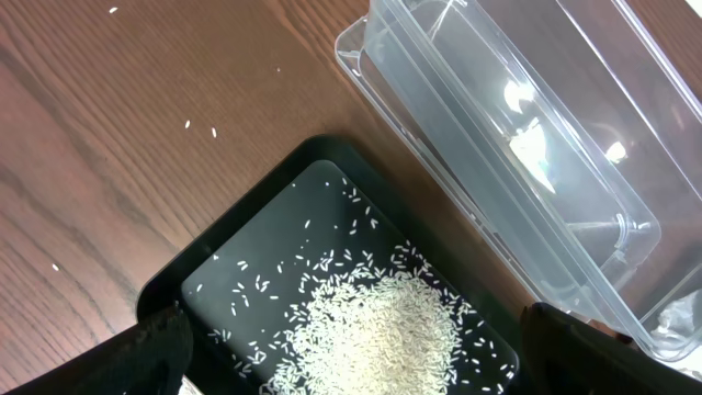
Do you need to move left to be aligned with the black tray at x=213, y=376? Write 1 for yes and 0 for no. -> 1
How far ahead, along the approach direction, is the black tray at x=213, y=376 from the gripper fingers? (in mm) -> Estimated 107 millimetres.
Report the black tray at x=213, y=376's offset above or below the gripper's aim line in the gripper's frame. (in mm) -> You'd move 163 millimetres down.
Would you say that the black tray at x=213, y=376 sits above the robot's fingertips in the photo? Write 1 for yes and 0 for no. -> 0.
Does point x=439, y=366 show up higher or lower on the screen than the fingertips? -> Point x=439, y=366 is lower in the 2D image.
